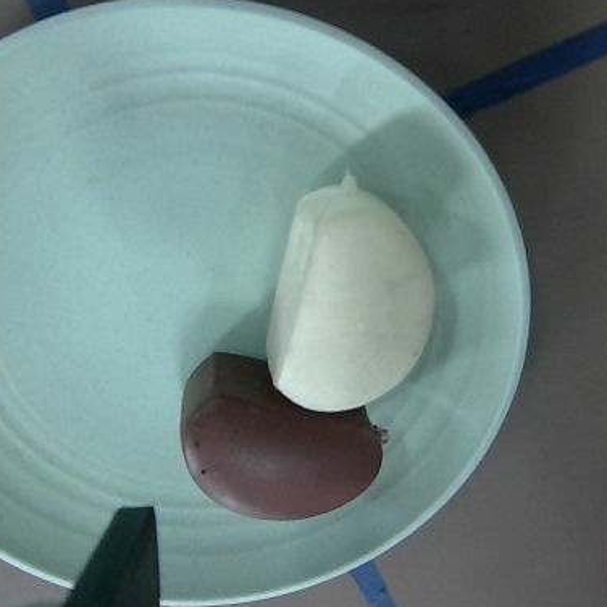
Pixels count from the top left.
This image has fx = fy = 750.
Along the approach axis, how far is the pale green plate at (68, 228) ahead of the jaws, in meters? Looks like 0.07 meters.
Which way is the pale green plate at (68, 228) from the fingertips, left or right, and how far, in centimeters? Should be 9 centimeters to the left.
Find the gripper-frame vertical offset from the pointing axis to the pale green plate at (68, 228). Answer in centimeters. It's 6 centimeters up in the gripper's frame.
